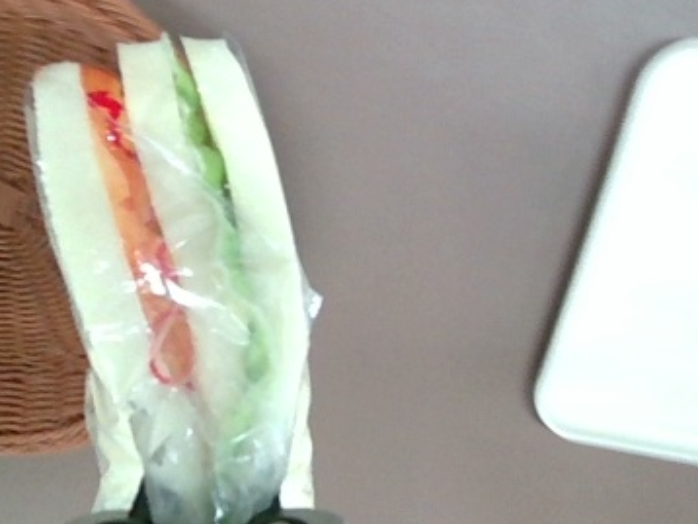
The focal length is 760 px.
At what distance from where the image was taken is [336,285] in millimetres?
486

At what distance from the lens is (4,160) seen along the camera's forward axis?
17.07 inches

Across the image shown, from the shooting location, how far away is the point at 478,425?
1.724 feet

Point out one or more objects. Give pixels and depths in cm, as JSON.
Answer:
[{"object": "small triangular wedge sandwich", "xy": [176, 293], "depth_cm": 14.5}]

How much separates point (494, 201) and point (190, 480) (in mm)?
365

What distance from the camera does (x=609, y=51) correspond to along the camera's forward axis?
1.445 ft

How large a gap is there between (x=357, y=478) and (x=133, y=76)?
1.375 feet

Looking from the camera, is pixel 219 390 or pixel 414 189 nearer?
pixel 219 390

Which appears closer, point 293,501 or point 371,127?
point 293,501

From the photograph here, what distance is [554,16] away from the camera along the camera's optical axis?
1.418 ft

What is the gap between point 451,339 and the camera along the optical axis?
50.2 cm

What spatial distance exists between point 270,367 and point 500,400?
0.401 metres

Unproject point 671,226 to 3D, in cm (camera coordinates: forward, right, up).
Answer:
(47.7, 20.1, 2.2)

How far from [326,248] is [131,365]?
1.110 feet

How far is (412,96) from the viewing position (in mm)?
445

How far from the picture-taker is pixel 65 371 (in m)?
0.476

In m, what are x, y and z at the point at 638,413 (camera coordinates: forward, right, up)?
(0.523, 0.195, -0.102)

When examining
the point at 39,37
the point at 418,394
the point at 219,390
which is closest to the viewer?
the point at 219,390
